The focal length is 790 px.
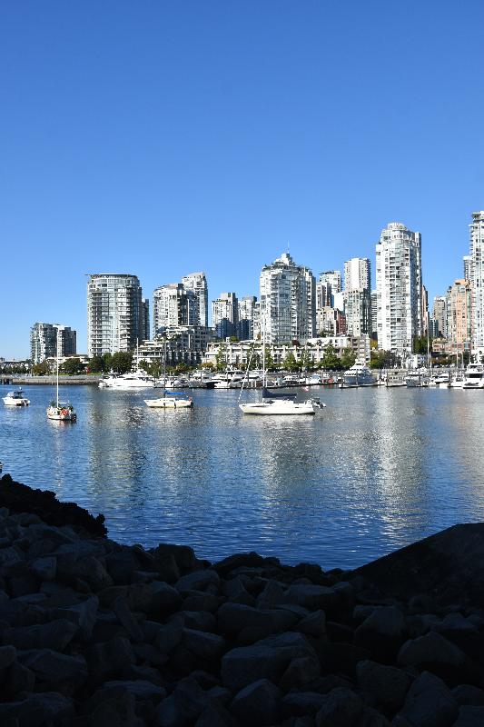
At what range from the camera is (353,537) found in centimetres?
1866

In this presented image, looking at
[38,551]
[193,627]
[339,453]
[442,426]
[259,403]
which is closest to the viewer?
[193,627]

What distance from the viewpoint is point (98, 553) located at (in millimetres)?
9633

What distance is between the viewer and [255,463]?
35312 millimetres

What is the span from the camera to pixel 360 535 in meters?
18.9

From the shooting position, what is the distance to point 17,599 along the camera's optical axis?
7.53 m

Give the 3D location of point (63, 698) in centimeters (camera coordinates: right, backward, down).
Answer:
(-122, -539, 227)

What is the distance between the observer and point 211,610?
25.2ft

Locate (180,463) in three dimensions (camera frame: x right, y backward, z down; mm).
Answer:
(-2763, -35469, 4490)

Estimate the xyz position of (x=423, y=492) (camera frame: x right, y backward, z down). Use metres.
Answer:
(5.95, -25.98, 4.21)

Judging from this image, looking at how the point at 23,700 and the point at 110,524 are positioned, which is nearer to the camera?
the point at 23,700

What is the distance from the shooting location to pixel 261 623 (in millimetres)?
7066

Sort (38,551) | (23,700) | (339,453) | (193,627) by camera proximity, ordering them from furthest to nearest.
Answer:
1. (339,453)
2. (38,551)
3. (193,627)
4. (23,700)

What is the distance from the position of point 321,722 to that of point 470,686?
1409 millimetres

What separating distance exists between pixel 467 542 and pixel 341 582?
1460mm

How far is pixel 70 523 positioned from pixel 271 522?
6.24 meters

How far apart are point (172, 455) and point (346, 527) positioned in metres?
20.1

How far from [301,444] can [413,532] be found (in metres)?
25.3

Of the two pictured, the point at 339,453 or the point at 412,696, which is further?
the point at 339,453

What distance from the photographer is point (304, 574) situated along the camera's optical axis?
10258mm

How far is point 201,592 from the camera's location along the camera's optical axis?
8.04 m

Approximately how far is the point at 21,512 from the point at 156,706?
12.0m

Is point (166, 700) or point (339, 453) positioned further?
point (339, 453)
